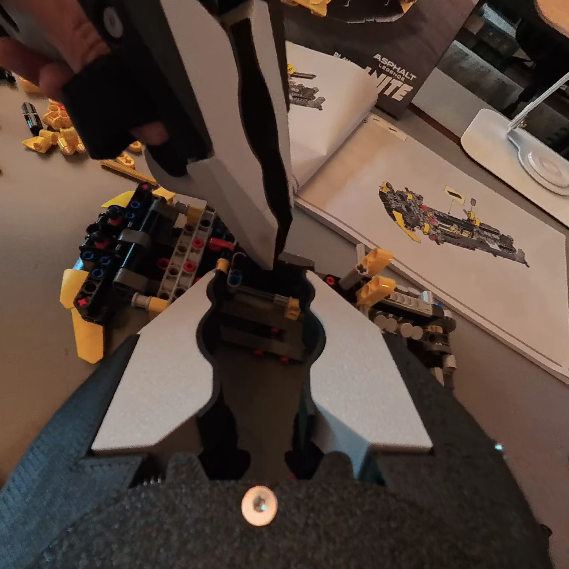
Input: Could you figure out which of the point at column 405, row 4 and the point at column 417, row 419 is farther away?
1. the point at column 417, row 419
2. the point at column 405, row 4
Output: 2.
Input: How much distance separates the camera from the point at column 222, row 173?
1. 11 in
2. 4 in
3. 7 in
4. 3 in
Output: 2.
Input: Checking: how far is the point at column 301, row 199 from my camera right now?
1. 10 in
2. 20 in
Output: 1.
Input: whether the point at column 16, row 366 is farther from the viewer than the point at column 554, row 134
1. No
2. Yes
Output: 1.
Input: So how far is the point at column 222, row 173 from the point at column 301, row 199?
1. 2 in
2. 1 in
3. 6 in
4. 3 in
Output: 3.
Input: How far into the scene is the point at column 58, row 211, counting from the camera?
1. 2 in
2. 7 in
3. 4 in
4. 1 in
Output: 2.
